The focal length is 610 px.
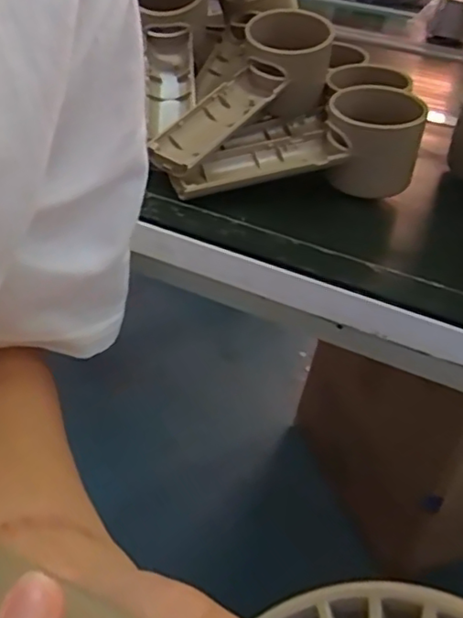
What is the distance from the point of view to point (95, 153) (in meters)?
0.216

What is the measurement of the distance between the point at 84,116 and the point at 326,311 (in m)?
0.164

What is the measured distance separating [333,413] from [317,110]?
2.447ft

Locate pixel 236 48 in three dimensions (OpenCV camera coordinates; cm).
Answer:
(0.4, -19.2, 43.1)

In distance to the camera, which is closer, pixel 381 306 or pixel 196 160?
pixel 381 306

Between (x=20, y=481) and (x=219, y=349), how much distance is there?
124.9 centimetres

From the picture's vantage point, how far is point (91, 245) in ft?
0.806

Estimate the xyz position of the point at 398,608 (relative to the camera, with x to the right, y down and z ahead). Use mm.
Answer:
(21, 38, 88)

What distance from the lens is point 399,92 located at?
378mm

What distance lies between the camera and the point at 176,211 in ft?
1.105

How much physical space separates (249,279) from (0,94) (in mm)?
189

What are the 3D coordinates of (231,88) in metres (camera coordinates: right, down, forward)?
(-0.001, -0.147, 0.391)

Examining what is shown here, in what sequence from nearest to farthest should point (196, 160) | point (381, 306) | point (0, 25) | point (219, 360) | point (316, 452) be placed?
point (0, 25) → point (381, 306) → point (196, 160) → point (316, 452) → point (219, 360)

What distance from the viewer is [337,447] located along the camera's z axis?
1.081 m

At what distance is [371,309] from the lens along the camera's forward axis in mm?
304

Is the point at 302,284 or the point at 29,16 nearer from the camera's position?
the point at 29,16

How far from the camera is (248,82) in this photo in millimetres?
396

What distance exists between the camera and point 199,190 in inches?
13.39

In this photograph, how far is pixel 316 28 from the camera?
38.3cm

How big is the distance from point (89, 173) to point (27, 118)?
0.053 m

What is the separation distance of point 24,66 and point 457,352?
23.3cm

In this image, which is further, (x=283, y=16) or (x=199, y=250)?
(x=283, y=16)

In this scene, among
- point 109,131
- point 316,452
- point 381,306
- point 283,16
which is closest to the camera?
point 109,131
